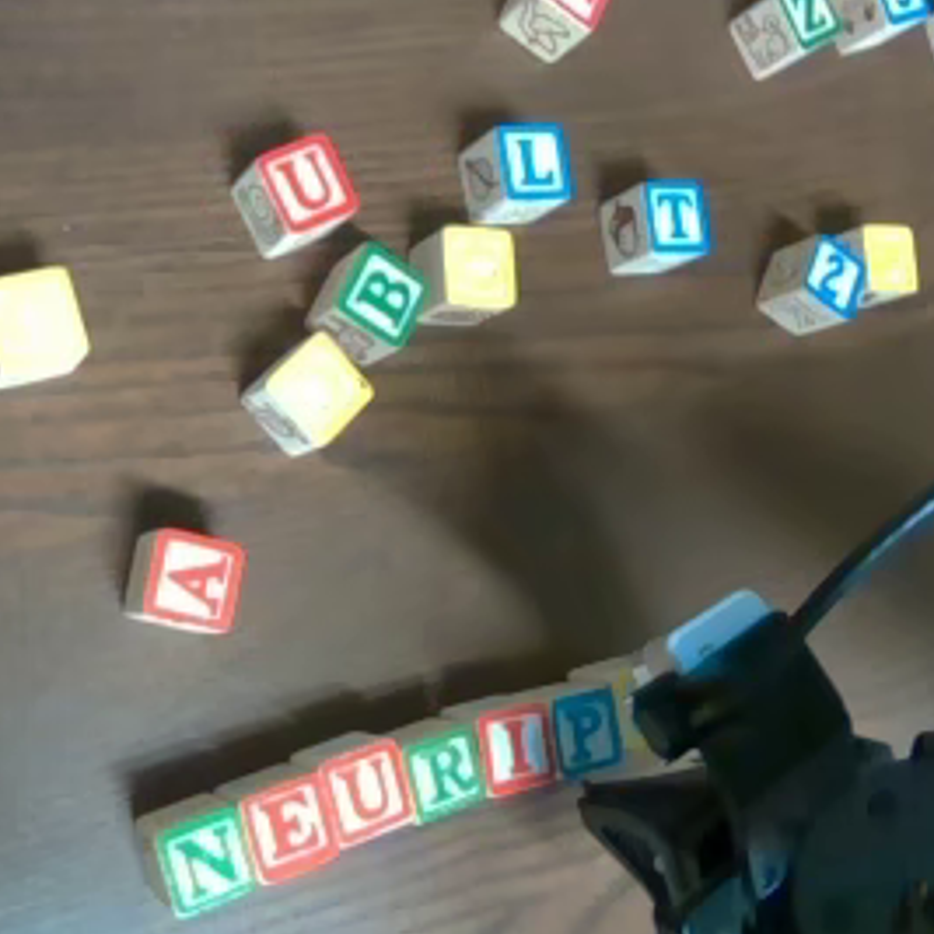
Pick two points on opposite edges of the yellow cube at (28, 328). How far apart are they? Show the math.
Actual size ≈ 3.4 cm
Edges: (15, 273), (41, 378)
Size in pixels = √((41 − 15)² + (378 − 273)²) = 108 px
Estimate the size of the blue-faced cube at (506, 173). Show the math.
Actual size ≈ 4.2 cm
Edges: (463, 173), (571, 173)
Size in pixels = 571 − 463 = 108 px
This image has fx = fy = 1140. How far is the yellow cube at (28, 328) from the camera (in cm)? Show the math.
Distance = focal length × actual size ÷ size in pixels = 1140 × 3.4 ÷ 108 = 35.9 cm
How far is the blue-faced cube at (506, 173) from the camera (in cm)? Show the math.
Distance = focal length × actual size ÷ size in pixels = 1140 × 4.2 ÷ 108 = 44.3 cm
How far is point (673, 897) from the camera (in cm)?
36.7
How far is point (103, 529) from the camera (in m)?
0.398
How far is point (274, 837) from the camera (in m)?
0.382
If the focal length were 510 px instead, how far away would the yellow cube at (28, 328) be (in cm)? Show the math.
Distance = focal length × actual size ÷ size in pixels = 510 × 3.4 ÷ 108 = 16.1 cm
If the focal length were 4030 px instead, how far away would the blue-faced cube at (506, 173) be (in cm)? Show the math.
Distance = focal length × actual size ÷ size in pixels = 4030 × 4.2 ÷ 108 = 156.7 cm
